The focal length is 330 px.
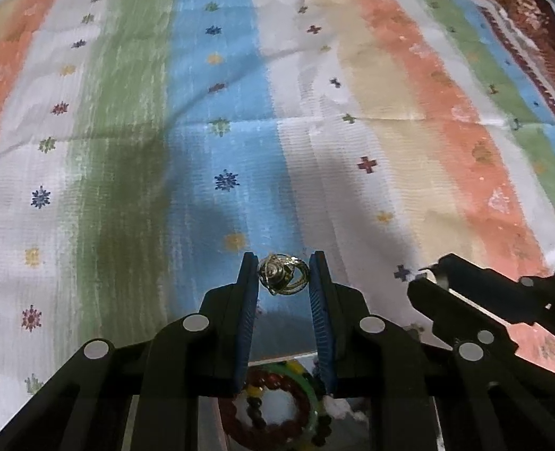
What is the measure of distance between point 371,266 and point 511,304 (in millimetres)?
164

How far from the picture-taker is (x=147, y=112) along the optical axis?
1.000ft

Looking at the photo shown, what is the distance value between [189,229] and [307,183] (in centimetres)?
11.5

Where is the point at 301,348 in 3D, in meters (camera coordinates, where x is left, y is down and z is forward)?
(-0.019, 0.099, 0.248)

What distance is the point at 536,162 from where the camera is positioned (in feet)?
1.263

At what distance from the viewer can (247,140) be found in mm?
310

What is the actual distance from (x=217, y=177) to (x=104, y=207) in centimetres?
10.8

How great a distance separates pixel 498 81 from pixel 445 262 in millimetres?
519

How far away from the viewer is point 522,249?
31.7 centimetres

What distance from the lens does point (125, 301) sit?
234mm

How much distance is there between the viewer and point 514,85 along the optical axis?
463 millimetres

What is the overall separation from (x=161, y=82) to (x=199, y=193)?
14.7cm

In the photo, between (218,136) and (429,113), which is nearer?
(218,136)

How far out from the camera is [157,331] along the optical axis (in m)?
0.231

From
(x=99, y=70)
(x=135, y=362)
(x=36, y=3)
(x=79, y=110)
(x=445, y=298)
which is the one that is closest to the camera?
(x=135, y=362)

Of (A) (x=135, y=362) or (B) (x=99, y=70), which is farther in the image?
(B) (x=99, y=70)

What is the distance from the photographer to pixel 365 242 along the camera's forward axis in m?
0.288

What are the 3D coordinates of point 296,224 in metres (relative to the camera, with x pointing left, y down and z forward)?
(-0.016, -0.001, 0.286)

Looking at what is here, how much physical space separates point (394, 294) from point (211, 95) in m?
0.269

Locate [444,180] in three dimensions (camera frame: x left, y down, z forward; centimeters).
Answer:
(-18.9, -4.6, 33.3)

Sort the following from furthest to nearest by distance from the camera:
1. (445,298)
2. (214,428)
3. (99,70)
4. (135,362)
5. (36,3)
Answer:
(36,3) → (99,70) → (214,428) → (445,298) → (135,362)

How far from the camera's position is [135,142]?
290 millimetres

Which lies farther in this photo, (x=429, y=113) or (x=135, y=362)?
(x=429, y=113)
